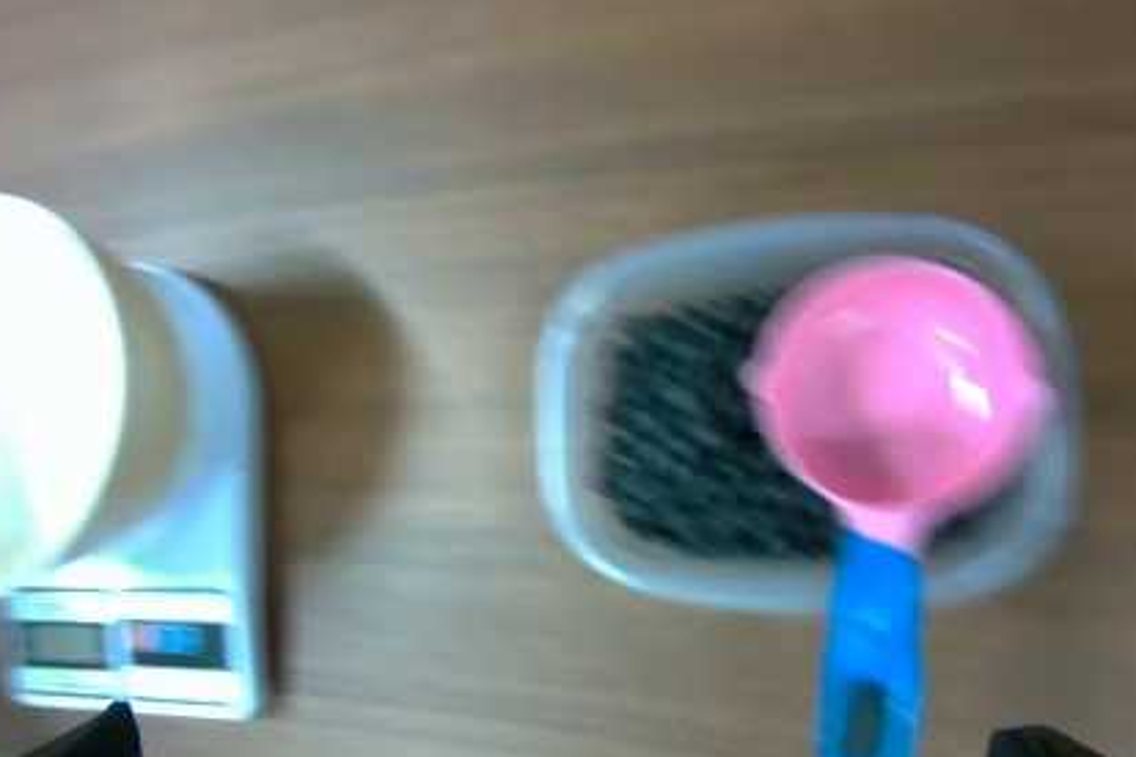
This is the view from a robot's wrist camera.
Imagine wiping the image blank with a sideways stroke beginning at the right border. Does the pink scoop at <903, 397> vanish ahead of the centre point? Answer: Yes.
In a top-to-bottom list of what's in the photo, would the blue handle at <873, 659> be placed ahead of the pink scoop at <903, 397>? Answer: No.
